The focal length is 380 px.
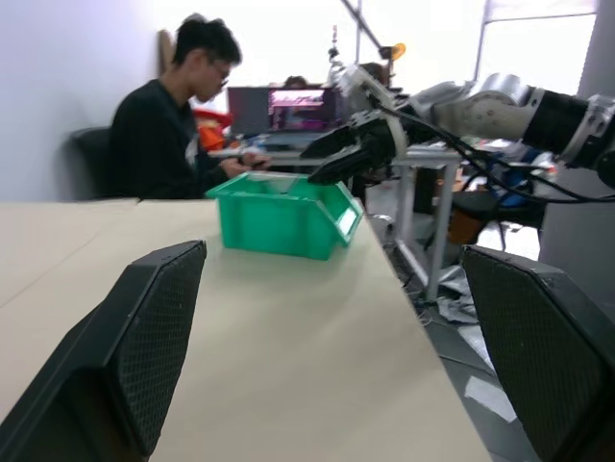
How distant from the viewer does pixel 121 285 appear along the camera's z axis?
70mm

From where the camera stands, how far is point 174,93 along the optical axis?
103.6cm

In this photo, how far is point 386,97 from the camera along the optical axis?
40.0cm

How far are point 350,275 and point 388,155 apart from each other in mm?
137

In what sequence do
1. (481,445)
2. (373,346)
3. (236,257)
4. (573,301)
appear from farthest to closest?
(236,257) → (373,346) → (481,445) → (573,301)

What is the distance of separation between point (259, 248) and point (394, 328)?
0.213 metres

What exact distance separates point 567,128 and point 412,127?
0.144m

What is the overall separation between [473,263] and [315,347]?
0.225m

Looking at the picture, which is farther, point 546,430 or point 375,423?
point 375,423

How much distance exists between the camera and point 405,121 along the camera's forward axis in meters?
0.406

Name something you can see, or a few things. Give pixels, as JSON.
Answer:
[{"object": "bin", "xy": [279, 219]}, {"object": "seated person", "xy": [178, 116]}]

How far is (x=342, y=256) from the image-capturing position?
0.466 metres

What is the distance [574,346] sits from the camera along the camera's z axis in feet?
0.203

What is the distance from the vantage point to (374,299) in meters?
0.377

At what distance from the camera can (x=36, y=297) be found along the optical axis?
14.66 inches

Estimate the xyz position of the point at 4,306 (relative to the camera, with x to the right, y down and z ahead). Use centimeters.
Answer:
(-28.9, 7.1, 35.7)

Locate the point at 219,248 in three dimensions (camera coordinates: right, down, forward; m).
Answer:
(-0.113, 0.021, 0.489)

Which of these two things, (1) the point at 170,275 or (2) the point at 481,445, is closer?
(1) the point at 170,275
